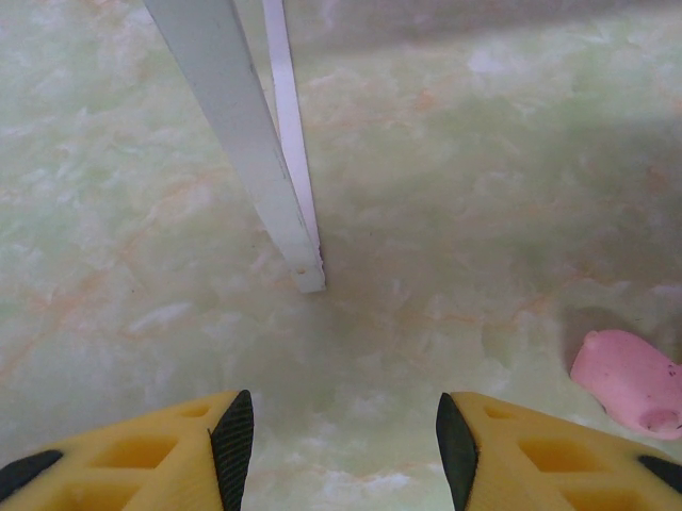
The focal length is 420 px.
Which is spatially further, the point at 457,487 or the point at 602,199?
the point at 602,199

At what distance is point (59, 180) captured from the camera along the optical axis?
0.22 m

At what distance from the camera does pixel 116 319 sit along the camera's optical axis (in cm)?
19.5

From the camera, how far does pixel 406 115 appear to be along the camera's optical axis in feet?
0.74

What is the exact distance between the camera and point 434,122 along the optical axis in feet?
0.73

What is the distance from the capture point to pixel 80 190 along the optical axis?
0.717 ft

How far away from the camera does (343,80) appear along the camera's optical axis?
0.23 m

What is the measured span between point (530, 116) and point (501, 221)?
6.5 centimetres

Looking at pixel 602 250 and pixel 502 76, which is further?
pixel 502 76

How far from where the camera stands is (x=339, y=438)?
0.17 m

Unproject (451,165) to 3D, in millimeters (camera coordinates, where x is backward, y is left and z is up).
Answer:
(-215, -57, 46)

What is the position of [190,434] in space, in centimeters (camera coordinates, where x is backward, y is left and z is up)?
(-6.8, 2.5, -3.0)

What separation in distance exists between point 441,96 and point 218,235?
0.14 m

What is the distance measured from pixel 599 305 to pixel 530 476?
16.3cm

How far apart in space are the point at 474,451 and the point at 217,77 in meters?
0.08

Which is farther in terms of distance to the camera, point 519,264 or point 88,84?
point 88,84

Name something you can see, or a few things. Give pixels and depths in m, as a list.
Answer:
- loose pig [629,381]: 0.157 m
- white shelf leg [261,170]: 0.097 m

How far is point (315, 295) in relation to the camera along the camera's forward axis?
19.6 centimetres
